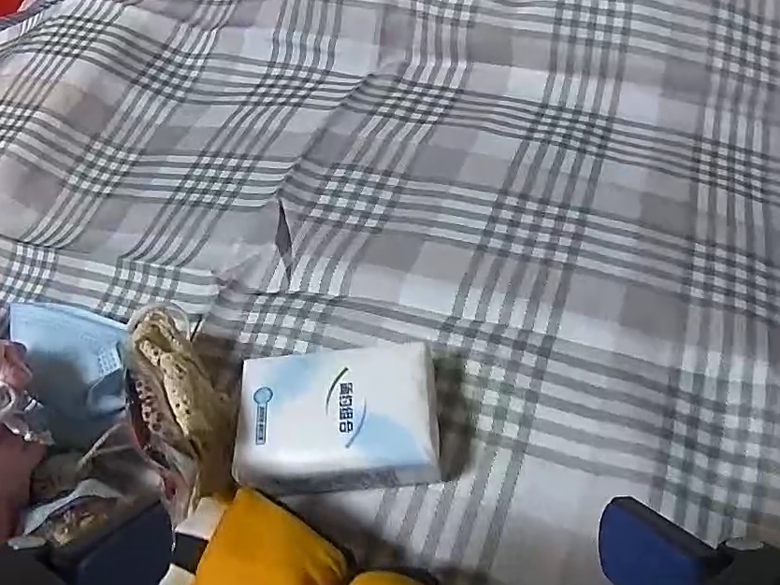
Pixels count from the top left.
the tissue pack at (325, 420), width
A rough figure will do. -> 7cm.
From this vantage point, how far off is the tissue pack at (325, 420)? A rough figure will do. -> 25cm.
